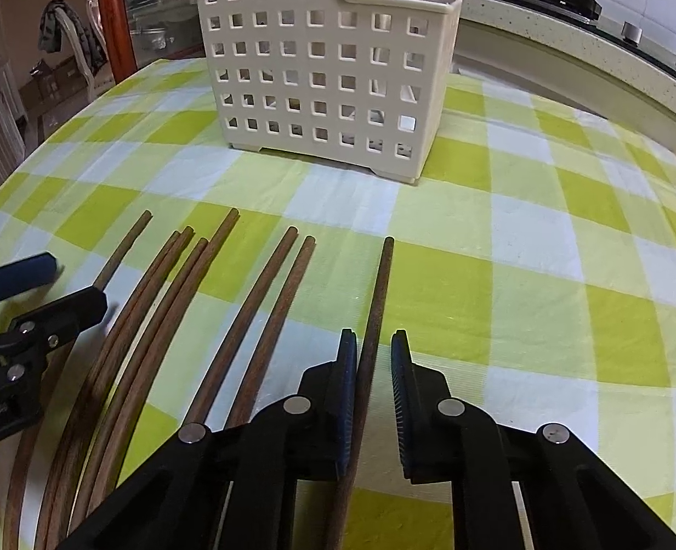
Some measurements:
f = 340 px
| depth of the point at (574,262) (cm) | 15.6 |
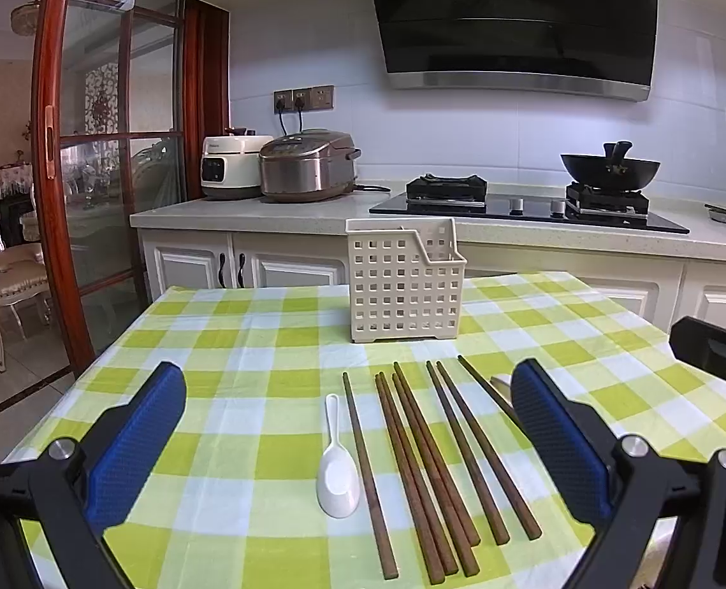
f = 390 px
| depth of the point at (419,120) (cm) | 127.6 |
